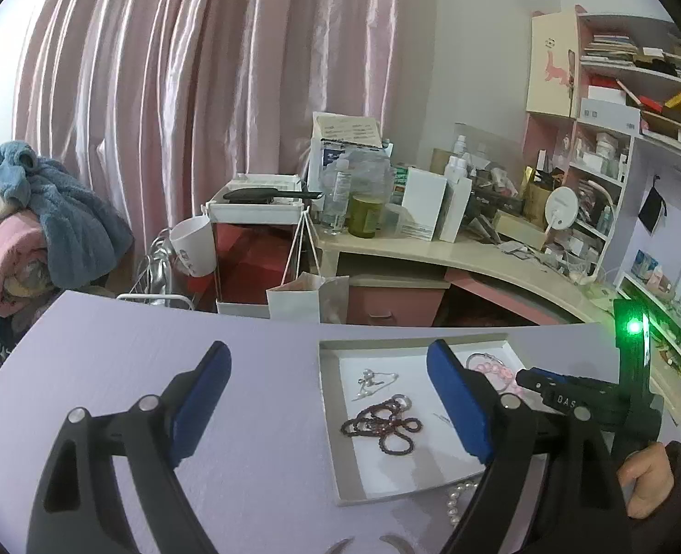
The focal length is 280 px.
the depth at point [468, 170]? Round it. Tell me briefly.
In this image, the depth of point [468, 170] is roughly 88 cm.

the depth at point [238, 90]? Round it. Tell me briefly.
In this image, the depth of point [238, 90] is roughly 73 cm.

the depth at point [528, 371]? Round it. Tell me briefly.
In this image, the depth of point [528, 371] is roughly 24 cm.

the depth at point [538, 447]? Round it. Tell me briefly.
In this image, the depth of point [538, 447] is roughly 6 cm.

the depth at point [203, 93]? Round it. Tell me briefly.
In this image, the depth of point [203, 93] is roughly 68 cm.

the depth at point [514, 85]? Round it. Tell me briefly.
In this image, the depth of point [514, 85] is roughly 85 cm.

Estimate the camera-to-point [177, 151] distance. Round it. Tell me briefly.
The camera is separated from point [177, 151] by 73 cm.

